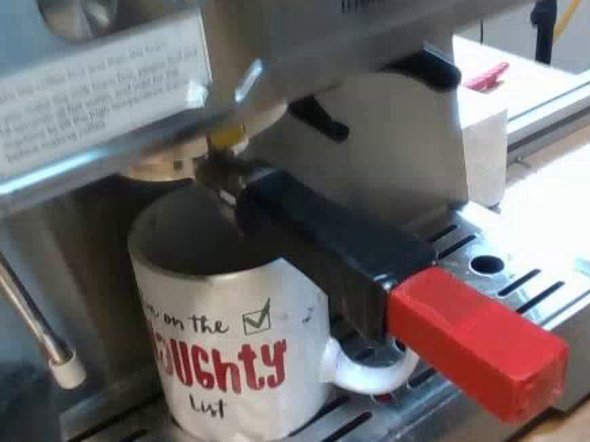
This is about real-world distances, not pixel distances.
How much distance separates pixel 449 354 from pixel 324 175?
22.9cm

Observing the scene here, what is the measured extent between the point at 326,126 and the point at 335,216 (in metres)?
0.101

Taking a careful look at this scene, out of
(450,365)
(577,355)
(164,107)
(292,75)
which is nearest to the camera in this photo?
(450,365)

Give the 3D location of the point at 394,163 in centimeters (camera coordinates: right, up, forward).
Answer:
(5.6, 3.2, 46.0)

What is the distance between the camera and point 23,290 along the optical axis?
0.338 m

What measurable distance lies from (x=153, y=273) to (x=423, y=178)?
214mm

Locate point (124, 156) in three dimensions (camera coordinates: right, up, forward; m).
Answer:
(-0.047, 0.018, 0.230)

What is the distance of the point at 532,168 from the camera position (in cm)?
65.4

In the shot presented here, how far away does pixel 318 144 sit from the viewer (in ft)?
1.361

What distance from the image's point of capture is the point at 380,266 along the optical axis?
22.6 cm

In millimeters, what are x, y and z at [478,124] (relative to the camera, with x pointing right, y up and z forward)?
(123, 65, 553)

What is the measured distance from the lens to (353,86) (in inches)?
16.25

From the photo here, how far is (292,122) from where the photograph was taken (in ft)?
1.303

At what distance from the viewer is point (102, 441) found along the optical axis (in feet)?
1.208

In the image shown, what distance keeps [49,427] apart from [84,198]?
235mm

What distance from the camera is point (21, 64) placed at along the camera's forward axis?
200mm

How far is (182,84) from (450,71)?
6.93 inches

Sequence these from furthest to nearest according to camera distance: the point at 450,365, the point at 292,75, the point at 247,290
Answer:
the point at 247,290
the point at 292,75
the point at 450,365

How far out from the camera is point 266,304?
324 millimetres

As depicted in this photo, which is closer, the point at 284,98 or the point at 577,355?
the point at 284,98

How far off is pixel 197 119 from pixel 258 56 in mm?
27

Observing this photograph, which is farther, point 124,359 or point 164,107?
point 124,359

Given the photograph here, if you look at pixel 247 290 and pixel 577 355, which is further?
pixel 577 355
